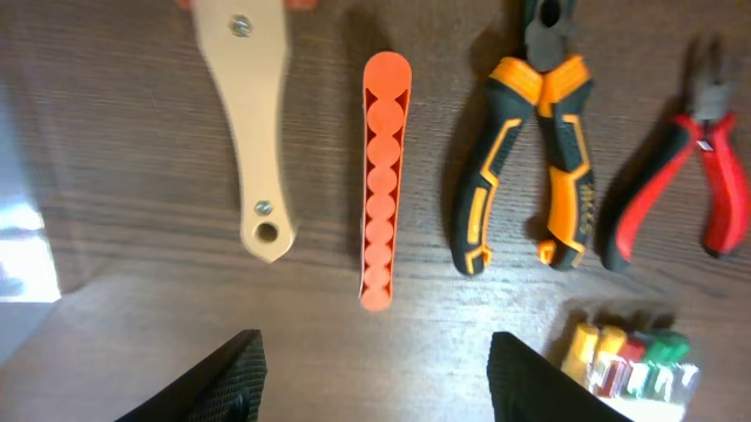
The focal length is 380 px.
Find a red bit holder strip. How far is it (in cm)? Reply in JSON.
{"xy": [387, 80], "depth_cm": 15.1}
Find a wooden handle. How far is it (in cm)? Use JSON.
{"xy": [241, 35], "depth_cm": 14.8}
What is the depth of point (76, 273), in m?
0.209
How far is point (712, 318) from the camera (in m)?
0.232
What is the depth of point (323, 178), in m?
0.190
